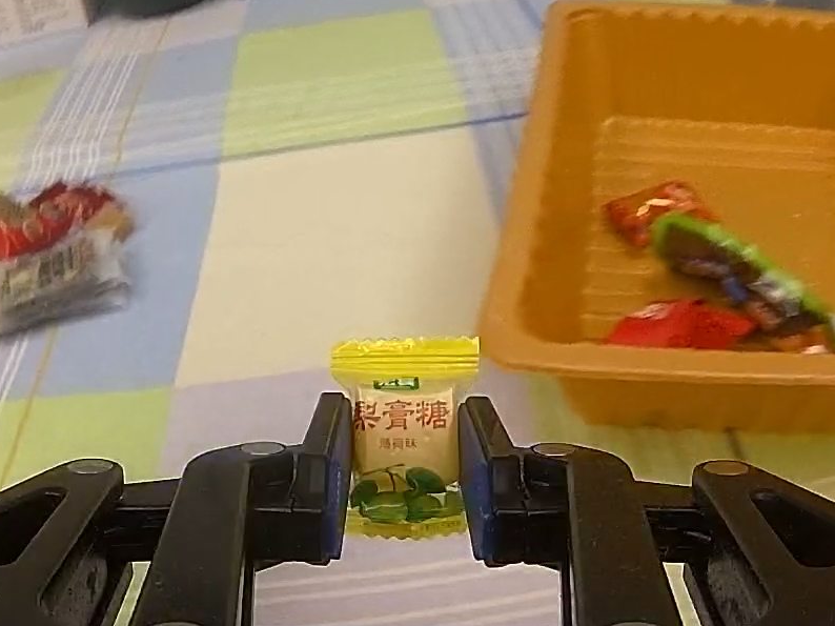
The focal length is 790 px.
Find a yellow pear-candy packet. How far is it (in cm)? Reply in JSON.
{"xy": [403, 389], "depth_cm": 13.7}
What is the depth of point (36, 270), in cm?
36.0
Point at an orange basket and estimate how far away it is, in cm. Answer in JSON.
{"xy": [823, 133], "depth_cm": 40.9}
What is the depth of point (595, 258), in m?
0.35
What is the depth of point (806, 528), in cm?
7.5
